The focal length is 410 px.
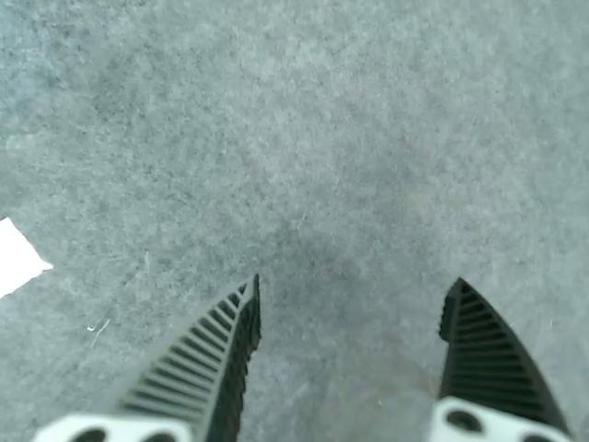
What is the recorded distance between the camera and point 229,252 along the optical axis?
0.575 feet

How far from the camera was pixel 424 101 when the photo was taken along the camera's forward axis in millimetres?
197

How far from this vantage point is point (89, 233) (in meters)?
0.16

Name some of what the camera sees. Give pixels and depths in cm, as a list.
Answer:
- white scrap (16, 258): 15.3 cm

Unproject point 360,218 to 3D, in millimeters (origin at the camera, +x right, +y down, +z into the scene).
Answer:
(31, -2, 191)

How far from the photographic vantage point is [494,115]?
0.686 ft

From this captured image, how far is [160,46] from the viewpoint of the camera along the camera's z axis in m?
0.16

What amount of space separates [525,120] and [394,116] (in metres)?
0.07

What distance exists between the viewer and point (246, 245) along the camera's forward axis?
177 millimetres

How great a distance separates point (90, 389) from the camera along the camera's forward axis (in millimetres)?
163

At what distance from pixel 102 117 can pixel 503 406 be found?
156 millimetres

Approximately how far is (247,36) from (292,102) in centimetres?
3.2

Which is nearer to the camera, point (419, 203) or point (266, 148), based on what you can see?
point (266, 148)

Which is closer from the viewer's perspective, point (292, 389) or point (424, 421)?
point (292, 389)

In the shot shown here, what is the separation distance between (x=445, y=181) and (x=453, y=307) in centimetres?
10.5

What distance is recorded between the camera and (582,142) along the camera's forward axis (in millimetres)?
227

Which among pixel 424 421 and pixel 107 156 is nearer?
pixel 107 156

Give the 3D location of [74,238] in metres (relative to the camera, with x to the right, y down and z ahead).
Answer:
(-0.083, 0.006, 0.158)
